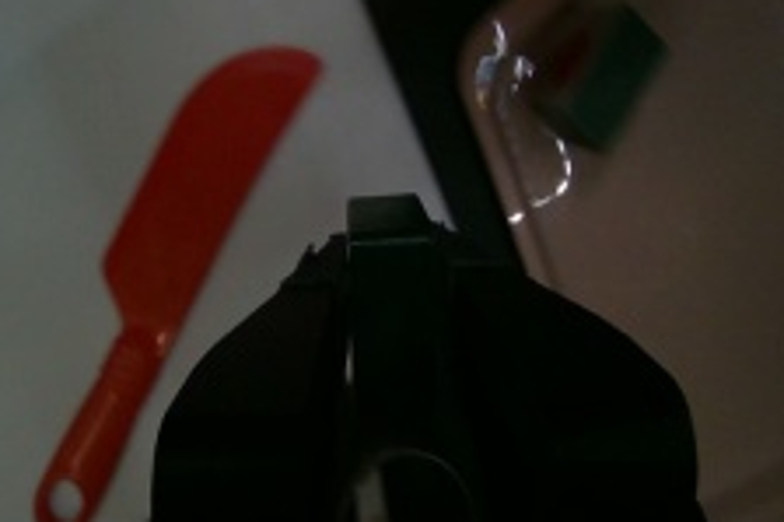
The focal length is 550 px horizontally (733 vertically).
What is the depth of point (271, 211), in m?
0.230
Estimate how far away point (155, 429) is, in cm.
24.0
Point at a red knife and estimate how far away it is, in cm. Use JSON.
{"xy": [176, 225], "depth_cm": 22.9}
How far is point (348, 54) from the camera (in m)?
0.224
